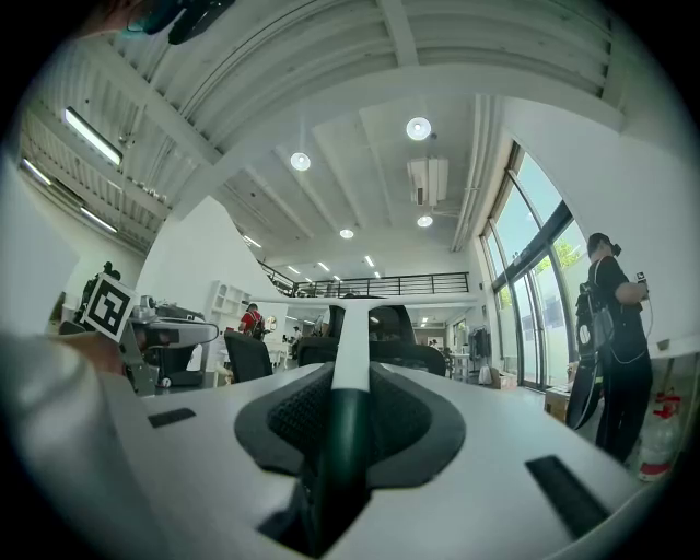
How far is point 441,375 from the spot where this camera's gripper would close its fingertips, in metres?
0.447

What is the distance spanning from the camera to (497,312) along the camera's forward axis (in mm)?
3619

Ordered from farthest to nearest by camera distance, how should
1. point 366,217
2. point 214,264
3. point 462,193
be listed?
point 366,217 > point 462,193 > point 214,264

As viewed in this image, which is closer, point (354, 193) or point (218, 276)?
point (218, 276)

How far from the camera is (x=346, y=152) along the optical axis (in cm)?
388.4

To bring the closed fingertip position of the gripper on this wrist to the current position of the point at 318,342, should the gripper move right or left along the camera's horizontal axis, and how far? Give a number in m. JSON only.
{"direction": "left", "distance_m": 0.110}

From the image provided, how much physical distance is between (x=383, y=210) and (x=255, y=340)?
5858 millimetres

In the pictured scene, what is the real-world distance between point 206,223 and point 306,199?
11.243 ft

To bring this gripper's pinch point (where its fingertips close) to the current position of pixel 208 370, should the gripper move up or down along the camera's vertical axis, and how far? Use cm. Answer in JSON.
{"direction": "down", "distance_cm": 168.2}

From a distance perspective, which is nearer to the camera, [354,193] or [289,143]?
[289,143]

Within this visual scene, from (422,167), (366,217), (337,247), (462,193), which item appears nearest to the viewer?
(422,167)

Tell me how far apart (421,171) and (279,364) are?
6556mm

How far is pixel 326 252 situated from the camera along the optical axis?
6697 mm

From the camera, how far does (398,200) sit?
4985mm

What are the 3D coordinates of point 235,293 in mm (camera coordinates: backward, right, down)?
(-3450, -2777, 285)

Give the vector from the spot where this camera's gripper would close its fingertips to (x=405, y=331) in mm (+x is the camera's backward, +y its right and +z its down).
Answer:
(-406, 180, 111)

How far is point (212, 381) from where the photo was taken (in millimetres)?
2035

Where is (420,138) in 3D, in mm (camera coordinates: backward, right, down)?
(-2618, 1408, -2960)

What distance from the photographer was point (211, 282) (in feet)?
9.645

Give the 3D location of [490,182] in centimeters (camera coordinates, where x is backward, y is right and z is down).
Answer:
(-269.3, 308.1, -222.4)

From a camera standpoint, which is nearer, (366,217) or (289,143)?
(289,143)

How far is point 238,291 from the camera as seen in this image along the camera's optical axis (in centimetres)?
354.4

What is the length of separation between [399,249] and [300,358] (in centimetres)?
586.7

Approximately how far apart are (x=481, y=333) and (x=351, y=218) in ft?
19.063

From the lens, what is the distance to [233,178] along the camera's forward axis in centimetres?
433.8

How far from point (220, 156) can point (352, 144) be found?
3699 millimetres

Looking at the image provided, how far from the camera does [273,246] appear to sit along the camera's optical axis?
24.057 feet
